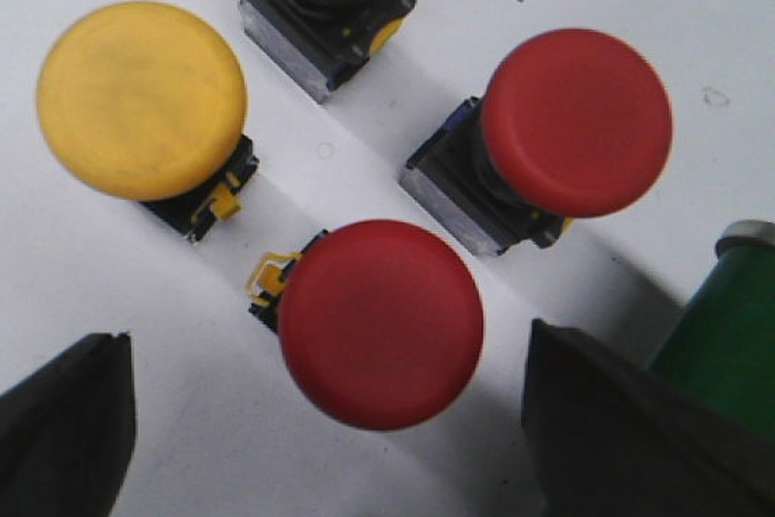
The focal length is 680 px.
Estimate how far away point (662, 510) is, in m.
0.079
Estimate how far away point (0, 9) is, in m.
0.201
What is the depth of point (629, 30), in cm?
22.3
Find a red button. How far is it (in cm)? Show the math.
Location: (379, 309)
Endpoints: (380, 221), (380, 428)
Size in pixels = 428 - 221 = 207 px
True size ≈ 3.7 cm
Depth = focal length × true size / size in pixels = 680 × 3.7 / 207 = 12.2 cm
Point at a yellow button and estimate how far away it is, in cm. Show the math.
Location: (140, 92)
Endpoints: (70, 28), (214, 172)
Size in pixels = √((214 - 70)² + (172 - 28)²) = 204 px
True size ≈ 3.7 cm
Depth = focal length × true size / size in pixels = 680 × 3.7 / 204 = 12.3 cm
